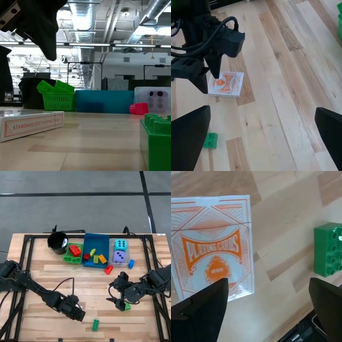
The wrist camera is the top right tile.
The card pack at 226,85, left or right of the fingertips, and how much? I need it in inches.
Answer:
Something like 2.7in to the left.
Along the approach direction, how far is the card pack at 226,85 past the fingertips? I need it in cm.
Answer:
27.8cm forward.
